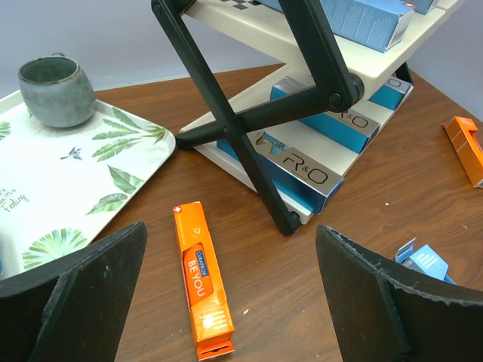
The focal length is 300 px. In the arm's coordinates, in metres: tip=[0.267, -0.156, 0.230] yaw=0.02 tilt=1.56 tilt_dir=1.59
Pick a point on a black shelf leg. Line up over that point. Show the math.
Black shelf leg: at (204, 82)
Spot straight below the gripper: (219, 332)
Error right in the image ~ -0.033 m
Error up in the image ~ 0.221 m
Image right, in the arm's axes = (cos(yaw), sin(yaw)) = (cos(0.02), sin(0.02)) = (1.000, 0.020)
Image up, in the arm's axes = (-sin(yaw), cos(yaw)) = (-0.020, 1.000)
Move = error right * image right + error up * image up = -0.033 * (1.000, 0.020) + 0.221 * (-0.020, 1.000) = (-0.037, 0.220) m
Goal = tip + move = (0.267, -0.156) + (-0.037, 0.220) = (0.230, 0.064) m
Distance to move = sqrt((-0.037)**2 + 0.220**2) = 0.223 m
Already lined up (within 0.02 m)? 0.223 >= 0.02, so no
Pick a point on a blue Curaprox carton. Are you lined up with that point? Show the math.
Blue Curaprox carton: at (376, 24)
Spot straight below the gripper: (219, 332)
Error right in the image ~ 0.121 m
Error up in the image ~ 0.192 m
Image right, in the arm's axes = (cos(yaw), sin(yaw)) = (cos(0.02), sin(0.02)) = (1.000, 0.020)
Image up, in the arm's axes = (-sin(yaw), cos(yaw)) = (-0.020, 1.000)
Move = error right * image right + error up * image up = 0.121 * (1.000, 0.020) + 0.192 * (-0.020, 1.000) = (0.117, 0.194) m
Goal = tip + move = (0.267, -0.156) + (0.117, 0.194) = (0.384, 0.038) m
Distance to move = sqrt(0.117**2 + 0.194**2) = 0.227 m
Lined up (within 0.02 m)? 0.227 >= 0.02, so no
